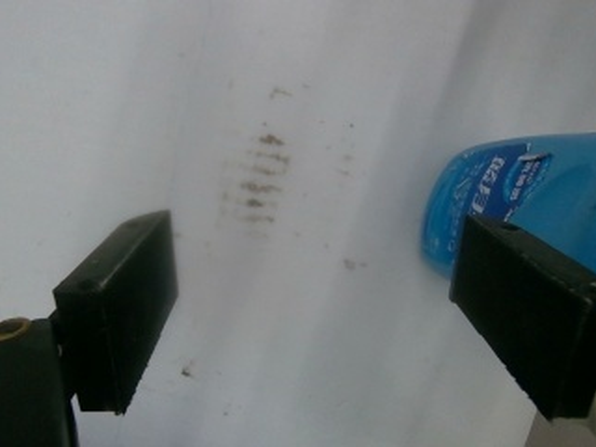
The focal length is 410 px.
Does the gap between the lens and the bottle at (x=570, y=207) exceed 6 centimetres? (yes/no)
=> yes
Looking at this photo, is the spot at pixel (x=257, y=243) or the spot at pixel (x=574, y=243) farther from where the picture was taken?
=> the spot at pixel (x=257, y=243)
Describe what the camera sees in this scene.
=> Two dark gripper fingers reach in from the left and right over a pale, whitish surface. The surface has a cluster of brownish smudges and a few scattered specks. A blue container with a dark blue label and white lettering is partly visible on the right.
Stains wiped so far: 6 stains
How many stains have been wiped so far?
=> 6 stains
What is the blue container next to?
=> The blue container is next to the black gripper finger on the right, which partly covers it.
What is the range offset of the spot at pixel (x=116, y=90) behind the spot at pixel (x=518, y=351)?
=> about 19.2 centimetres
